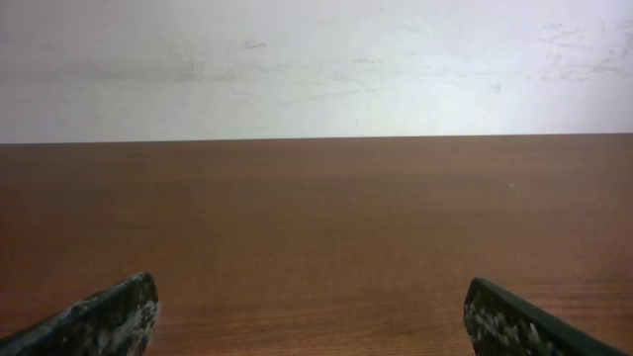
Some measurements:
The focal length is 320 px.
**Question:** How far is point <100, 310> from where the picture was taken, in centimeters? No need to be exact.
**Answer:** Approximately 7 centimeters.

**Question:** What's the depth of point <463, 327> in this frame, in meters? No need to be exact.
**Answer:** Approximately 0.28 meters.

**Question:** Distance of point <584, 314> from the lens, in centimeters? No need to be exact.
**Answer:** Approximately 29 centimeters.

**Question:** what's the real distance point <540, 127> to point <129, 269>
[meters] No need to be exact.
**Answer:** Approximately 0.75 meters.

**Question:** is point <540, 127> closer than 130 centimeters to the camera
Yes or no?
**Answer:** Yes.

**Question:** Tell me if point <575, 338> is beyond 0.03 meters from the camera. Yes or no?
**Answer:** Yes.

